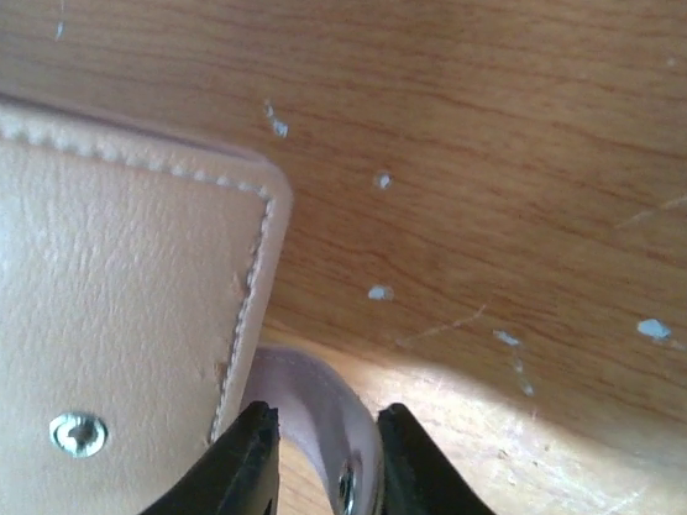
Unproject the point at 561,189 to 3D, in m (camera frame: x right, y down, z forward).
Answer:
(0.044, -0.014, 0.099)

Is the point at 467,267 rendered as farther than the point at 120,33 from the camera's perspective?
No

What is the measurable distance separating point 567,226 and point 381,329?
4.9 cm

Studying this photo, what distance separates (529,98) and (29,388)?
0.346 ft

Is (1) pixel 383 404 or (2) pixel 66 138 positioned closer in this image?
(2) pixel 66 138

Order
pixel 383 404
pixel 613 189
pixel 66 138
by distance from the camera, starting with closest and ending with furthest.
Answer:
1. pixel 66 138
2. pixel 613 189
3. pixel 383 404

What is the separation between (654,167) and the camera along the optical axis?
92 mm

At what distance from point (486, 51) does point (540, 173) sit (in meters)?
0.028

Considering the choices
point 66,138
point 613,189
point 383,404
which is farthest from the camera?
point 383,404

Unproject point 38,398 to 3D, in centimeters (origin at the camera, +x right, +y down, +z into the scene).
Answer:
(-4.9, 2.3, 7.5)

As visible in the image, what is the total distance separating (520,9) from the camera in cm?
9.7

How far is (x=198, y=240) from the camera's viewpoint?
0.251 feet

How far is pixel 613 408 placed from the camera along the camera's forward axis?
0.102m

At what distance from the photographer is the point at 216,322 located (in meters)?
0.082

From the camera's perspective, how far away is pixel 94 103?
152 millimetres

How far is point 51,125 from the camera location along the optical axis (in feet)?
0.201

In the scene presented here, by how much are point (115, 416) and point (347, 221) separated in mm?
67

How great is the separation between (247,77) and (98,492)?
10.1 cm

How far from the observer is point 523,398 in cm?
11.0

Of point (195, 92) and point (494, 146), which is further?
point (195, 92)

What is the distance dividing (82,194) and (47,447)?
0.045 meters

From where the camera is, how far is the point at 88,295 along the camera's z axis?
72 millimetres

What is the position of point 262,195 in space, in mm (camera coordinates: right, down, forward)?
(-13, -10, 79)
